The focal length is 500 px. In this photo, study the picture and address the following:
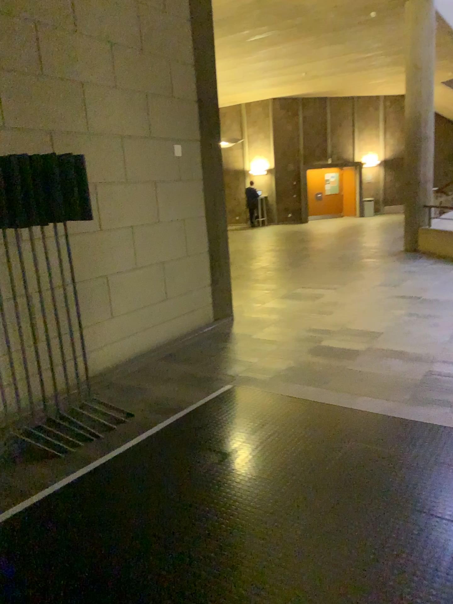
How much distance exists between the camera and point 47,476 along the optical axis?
2.81m

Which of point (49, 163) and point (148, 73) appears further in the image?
point (148, 73)

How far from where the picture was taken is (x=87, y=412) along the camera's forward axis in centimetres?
355

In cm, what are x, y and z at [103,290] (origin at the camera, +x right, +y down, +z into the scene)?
(-108, -5, 445)

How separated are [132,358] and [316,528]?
2918mm

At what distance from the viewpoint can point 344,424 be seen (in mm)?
3123

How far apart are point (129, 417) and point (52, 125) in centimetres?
230

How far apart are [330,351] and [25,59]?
11.2 feet

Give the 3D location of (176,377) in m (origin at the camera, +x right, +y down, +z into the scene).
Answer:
(-0.41, 0.69, 4.21)

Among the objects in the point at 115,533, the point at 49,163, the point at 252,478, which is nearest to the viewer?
the point at 115,533

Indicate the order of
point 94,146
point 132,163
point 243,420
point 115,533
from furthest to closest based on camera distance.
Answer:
point 132,163 > point 94,146 > point 243,420 > point 115,533

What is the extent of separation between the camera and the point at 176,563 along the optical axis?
6.37 ft

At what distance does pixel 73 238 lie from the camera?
13.3 feet

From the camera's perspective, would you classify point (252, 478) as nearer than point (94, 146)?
Yes

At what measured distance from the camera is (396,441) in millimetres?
2879

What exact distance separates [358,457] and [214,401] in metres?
1.23

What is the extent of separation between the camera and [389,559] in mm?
1933

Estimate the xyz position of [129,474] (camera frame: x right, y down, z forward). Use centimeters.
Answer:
(-50, 94, 263)

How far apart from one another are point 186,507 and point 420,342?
3.10m

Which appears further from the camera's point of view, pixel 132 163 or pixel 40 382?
pixel 132 163

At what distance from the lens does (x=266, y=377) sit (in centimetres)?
407

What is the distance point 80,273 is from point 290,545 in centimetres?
289

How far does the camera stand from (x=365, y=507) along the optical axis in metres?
2.27
